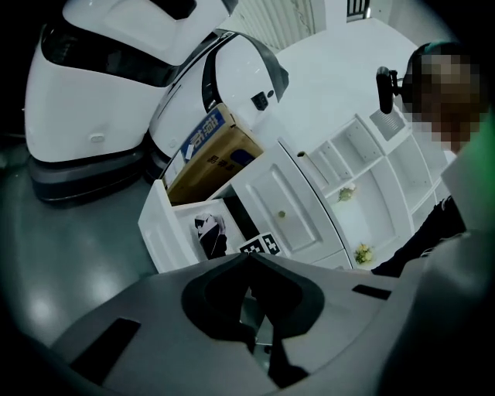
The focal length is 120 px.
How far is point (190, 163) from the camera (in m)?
0.445
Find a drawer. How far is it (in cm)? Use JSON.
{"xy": [282, 205], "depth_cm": 36.3}
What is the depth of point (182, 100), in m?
0.458
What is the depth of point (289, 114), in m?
0.893
